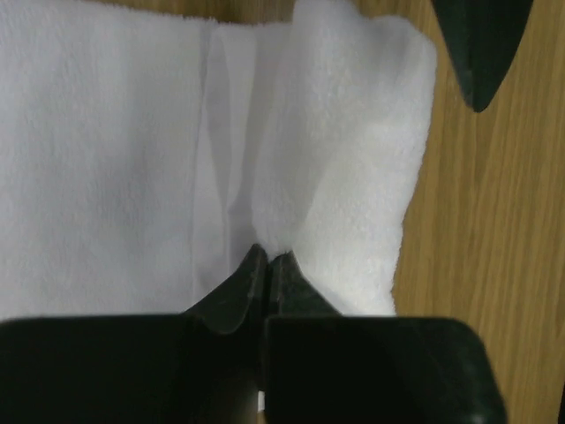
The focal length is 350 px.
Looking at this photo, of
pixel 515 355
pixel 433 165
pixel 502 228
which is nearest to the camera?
pixel 433 165

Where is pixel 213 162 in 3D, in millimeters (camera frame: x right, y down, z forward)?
(-32, -24, 153)

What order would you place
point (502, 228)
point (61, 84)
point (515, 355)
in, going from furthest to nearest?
1. point (515, 355)
2. point (502, 228)
3. point (61, 84)

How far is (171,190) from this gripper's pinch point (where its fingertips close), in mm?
52

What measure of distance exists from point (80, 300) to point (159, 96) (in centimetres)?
9.3

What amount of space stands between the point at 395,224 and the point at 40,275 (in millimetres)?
159

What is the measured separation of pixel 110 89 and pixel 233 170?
58 mm

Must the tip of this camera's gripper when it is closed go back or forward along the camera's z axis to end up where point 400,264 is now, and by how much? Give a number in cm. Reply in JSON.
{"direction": "forward", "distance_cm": 4.5}

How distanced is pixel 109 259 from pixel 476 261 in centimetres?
20.4

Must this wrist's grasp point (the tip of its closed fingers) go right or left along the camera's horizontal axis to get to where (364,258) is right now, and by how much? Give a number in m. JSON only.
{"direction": "right", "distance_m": 0.044}

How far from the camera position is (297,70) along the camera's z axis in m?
0.147

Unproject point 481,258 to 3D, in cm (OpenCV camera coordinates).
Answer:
(12.2, 2.6, 21.2)

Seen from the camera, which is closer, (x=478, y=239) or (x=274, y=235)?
(x=274, y=235)

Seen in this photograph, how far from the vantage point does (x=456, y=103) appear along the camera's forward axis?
188 mm

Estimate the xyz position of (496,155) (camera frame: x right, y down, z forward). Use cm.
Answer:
(12.5, -3.6, 20.3)

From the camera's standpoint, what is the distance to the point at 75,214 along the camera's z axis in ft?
0.464

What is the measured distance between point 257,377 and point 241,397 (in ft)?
0.091

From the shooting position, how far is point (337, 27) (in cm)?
14.5

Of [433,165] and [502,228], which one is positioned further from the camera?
[502,228]

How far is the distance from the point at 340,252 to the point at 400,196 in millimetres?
41

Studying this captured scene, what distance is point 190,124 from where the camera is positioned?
14.8 cm

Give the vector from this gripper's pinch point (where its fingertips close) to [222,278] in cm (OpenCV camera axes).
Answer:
(-2.3, 1.2, 1.1)

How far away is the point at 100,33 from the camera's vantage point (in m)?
0.133

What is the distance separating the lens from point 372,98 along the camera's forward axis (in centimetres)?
15.3

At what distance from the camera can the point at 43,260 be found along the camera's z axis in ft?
0.461

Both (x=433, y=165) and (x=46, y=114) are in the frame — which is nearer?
(x=46, y=114)

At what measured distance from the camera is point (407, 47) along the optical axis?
0.531ft
